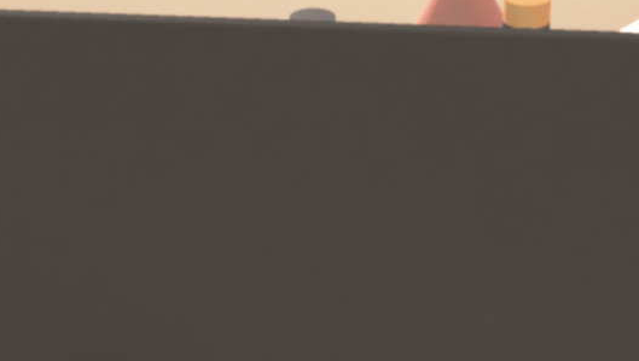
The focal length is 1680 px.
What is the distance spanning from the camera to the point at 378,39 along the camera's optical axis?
2.099 feet

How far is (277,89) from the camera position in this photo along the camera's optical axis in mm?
656

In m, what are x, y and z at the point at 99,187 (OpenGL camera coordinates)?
(-0.091, -0.003, -0.690)

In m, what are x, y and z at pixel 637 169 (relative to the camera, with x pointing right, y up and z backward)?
(0.123, 0.004, -0.651)

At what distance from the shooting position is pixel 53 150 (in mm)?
684

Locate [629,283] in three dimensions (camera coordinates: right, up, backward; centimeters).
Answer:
(12.5, -4.1, -67.5)

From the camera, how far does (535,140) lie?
0.651 meters

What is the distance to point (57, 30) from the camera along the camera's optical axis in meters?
0.658

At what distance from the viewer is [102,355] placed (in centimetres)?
73.1

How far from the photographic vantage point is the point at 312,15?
42.37 inches

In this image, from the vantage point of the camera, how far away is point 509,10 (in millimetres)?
1064

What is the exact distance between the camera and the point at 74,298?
0.719 metres
